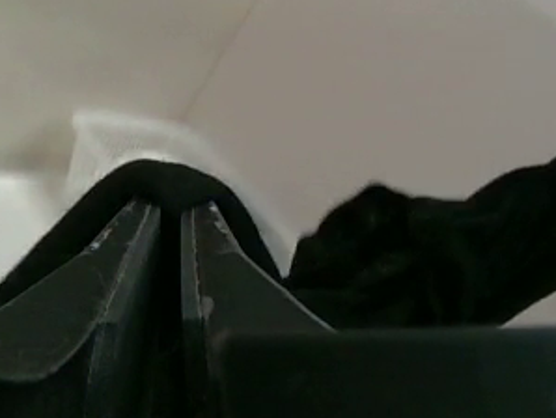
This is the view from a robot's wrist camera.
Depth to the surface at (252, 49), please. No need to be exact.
42 inches

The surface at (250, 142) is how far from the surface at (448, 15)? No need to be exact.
13 inches

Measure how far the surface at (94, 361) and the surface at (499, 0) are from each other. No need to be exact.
35 inches

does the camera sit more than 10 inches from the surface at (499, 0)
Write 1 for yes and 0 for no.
1

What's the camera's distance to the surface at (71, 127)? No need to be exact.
39 inches

